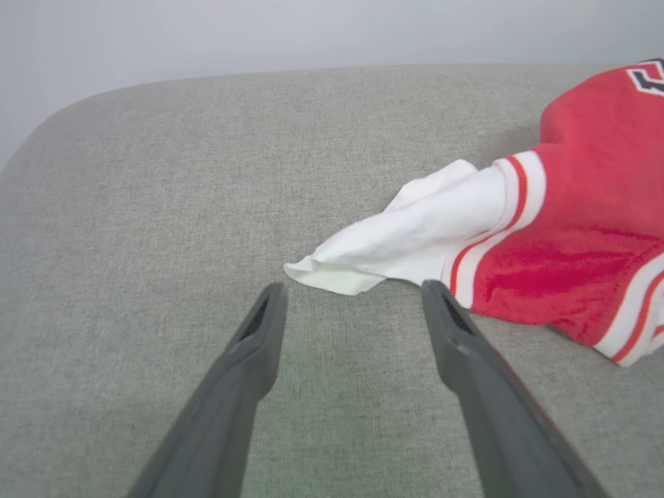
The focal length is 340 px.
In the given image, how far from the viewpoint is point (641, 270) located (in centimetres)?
16.5

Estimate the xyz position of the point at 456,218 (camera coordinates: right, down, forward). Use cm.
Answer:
(6.0, -1.5, 16.2)

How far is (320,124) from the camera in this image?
0.918 feet

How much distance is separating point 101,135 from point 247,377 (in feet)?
1.057

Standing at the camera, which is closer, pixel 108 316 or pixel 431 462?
pixel 431 462

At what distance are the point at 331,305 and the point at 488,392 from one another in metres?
0.129

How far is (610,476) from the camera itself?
14.1cm

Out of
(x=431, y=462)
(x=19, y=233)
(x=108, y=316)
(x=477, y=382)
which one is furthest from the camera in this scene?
(x=19, y=233)

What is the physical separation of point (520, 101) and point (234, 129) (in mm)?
247

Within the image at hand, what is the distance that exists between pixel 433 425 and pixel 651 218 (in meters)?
0.152

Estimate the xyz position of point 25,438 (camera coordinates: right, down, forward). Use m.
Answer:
(-0.153, 0.094, 0.175)

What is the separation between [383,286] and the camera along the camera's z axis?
0.635ft

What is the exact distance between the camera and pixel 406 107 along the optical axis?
0.939 ft

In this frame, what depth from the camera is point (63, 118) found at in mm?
336

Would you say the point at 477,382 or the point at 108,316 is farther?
the point at 108,316

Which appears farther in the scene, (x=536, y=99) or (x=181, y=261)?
(x=536, y=99)

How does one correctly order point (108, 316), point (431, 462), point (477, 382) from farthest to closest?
point (108, 316) → point (431, 462) → point (477, 382)

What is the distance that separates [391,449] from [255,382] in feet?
0.349

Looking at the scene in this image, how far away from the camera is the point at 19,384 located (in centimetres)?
19.0

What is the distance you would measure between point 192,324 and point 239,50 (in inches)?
16.51

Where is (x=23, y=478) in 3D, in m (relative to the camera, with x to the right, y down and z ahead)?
(-0.147, 0.110, 0.166)

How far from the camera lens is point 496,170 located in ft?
0.525

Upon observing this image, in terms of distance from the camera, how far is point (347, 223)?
219 mm
